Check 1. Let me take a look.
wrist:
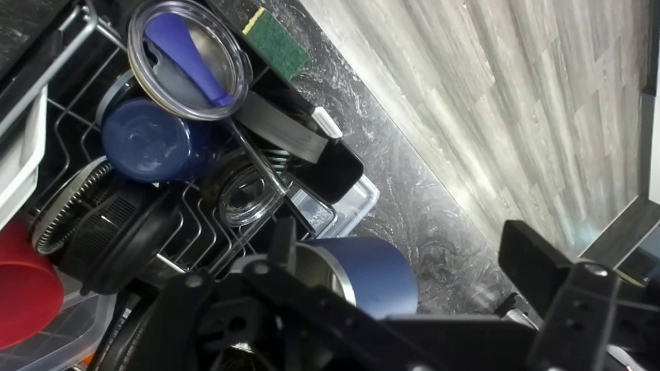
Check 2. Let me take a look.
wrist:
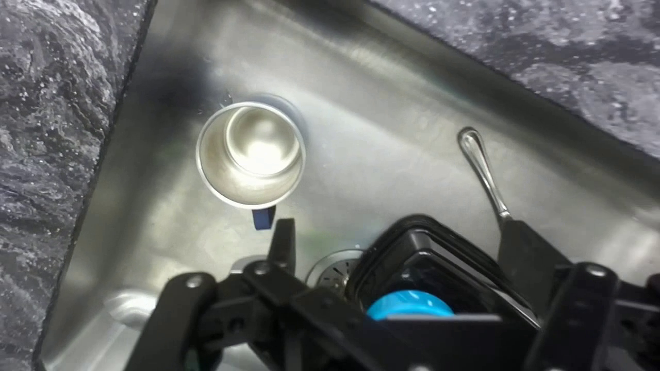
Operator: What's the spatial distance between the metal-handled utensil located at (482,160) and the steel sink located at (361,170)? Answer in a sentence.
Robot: The steel sink located at (361,170) lies at a distance from the metal-handled utensil located at (482,160) of about 0.4ft.
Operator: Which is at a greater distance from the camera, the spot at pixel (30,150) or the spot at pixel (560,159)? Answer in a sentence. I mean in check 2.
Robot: Of the two, the spot at pixel (30,150) and the spot at pixel (560,159), the farther is the spot at pixel (560,159).
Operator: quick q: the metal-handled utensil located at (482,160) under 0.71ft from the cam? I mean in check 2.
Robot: no
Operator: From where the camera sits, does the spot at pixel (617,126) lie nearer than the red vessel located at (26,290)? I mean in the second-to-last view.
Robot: no
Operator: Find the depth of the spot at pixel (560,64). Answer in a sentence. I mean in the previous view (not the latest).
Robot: The distance between the lens and the spot at pixel (560,64) is 8.2ft.
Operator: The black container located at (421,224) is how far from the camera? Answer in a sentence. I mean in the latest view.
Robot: The z-distance from the camera to the black container located at (421,224) is 1.4ft.
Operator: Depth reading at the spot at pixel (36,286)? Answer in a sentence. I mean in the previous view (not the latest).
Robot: Looking through the camera, the spot at pixel (36,286) is about 0.9ft away.
